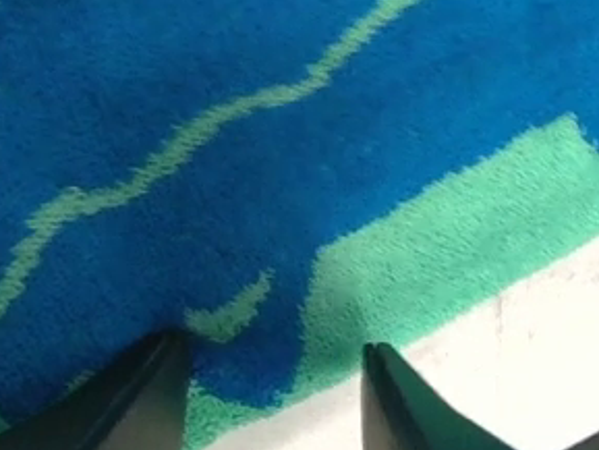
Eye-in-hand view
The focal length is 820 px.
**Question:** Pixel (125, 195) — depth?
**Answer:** Approx. 121 millimeters

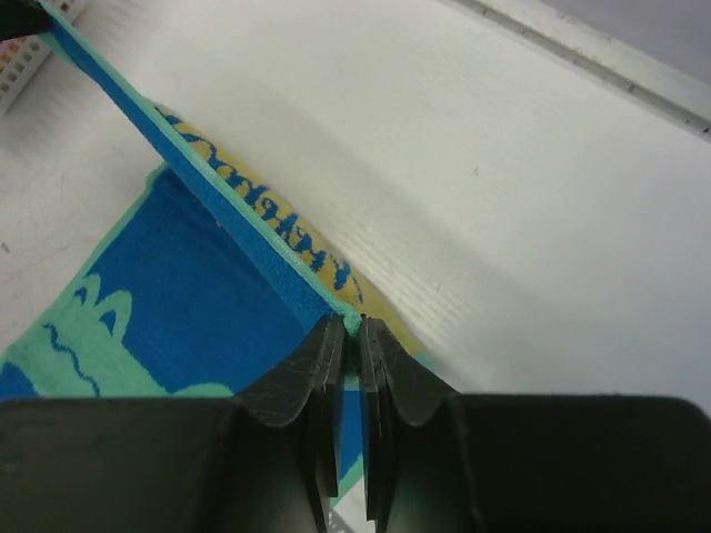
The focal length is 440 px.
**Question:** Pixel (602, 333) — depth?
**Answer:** Approx. 253 millimeters

